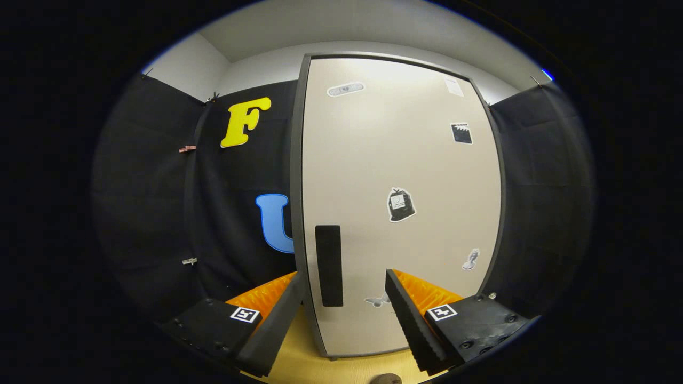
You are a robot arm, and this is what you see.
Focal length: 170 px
Pixel (230, 109) or the black vertical handle near (328, 265), farther from camera?

Looks like pixel (230, 109).

Range to pixel (479, 175)? Give it in cm.

Roughly 21.8 centimetres.

From the camera, how far is pixel (259, 110)? Give it in cm.

69.8 centimetres or so.

I'd like the distance from the camera to the tall shoe cabinet near (400, 160). Give it in cm.

21.4 centimetres from the camera.

Depth-wise, pixel (262, 312) or pixel (467, 233): which comes first?

That would be pixel (262, 312).

Let me know the depth of pixel (420, 130). Give it in cm.

It's about 21.4 centimetres away.

how far is it the tall shoe cabinet near (400, 160) to the black vertical handle near (328, 265)
Give it in cm.

roughly 18.1 centimetres

